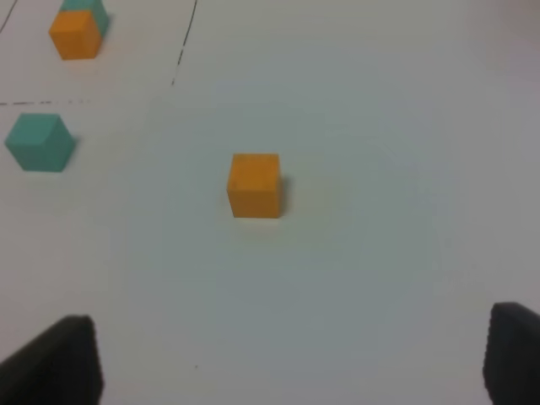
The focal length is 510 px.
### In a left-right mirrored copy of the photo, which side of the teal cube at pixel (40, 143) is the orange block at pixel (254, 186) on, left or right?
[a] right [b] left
b

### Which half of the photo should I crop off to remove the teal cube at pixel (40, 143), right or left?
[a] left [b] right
a

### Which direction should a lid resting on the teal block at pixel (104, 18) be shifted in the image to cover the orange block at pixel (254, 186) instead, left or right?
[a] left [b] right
b

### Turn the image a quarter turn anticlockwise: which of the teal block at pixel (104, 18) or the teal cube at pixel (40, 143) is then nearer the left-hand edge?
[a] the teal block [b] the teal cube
a

